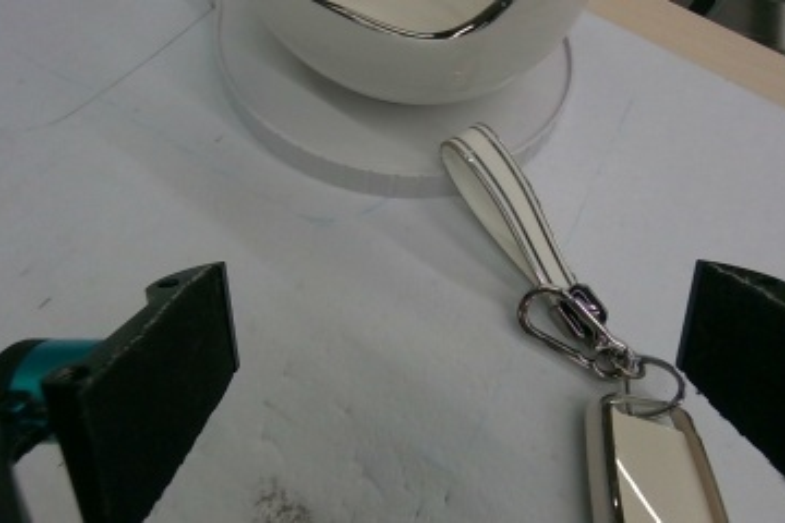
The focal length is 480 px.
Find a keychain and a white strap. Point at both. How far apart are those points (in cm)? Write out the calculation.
Keychain: at (650, 473), depth ~ 15.0 cm
White strap: at (487, 175), depth ~ 16.8 cm
Offset in the image plane ~ 11.0 cm
Depth offset = 16.8 - 15.0 = 1.8 cm
Total distance = sqrt(offset in the image plane**2 + depth offset**2) = sqrt(11.0**2 + 1.8**2) = 11.1 cm
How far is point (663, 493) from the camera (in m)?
0.148
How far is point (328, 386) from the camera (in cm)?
16.0
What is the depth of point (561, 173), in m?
0.214
